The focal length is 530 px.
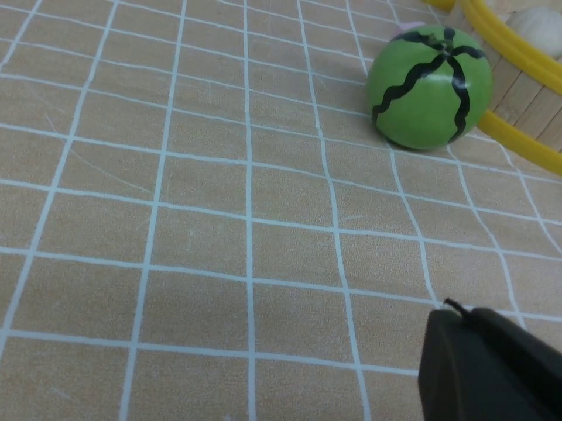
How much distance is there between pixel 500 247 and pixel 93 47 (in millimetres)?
279

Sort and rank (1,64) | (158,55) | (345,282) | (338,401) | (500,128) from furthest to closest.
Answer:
(500,128), (158,55), (1,64), (345,282), (338,401)

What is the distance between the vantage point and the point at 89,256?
0.756 feet

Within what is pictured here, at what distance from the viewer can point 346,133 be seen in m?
0.353

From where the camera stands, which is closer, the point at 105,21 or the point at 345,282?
the point at 345,282

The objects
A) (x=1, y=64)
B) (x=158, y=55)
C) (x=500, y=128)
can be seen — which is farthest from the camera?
(x=500, y=128)

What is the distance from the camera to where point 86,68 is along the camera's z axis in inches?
12.59

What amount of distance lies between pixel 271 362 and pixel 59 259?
102mm

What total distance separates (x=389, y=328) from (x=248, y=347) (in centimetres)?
7.1

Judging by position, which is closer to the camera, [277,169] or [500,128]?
[277,169]

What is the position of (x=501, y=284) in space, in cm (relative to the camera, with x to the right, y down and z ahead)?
(12.0, 4.0, 29.5)

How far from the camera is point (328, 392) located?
0.722ft

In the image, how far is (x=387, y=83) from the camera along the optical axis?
32.4cm

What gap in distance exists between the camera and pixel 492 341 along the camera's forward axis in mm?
102

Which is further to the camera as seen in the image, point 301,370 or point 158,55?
point 158,55

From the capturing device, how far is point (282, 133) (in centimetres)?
33.1

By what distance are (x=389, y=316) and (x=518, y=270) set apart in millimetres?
98

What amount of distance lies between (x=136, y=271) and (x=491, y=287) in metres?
0.188

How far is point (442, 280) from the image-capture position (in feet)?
0.933

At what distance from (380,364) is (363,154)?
149mm

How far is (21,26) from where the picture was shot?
33.0cm

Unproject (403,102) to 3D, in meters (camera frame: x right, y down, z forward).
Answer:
(0.073, -0.065, 0.319)

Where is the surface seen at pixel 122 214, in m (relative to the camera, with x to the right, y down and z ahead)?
(-0.076, 0.002, 0.252)
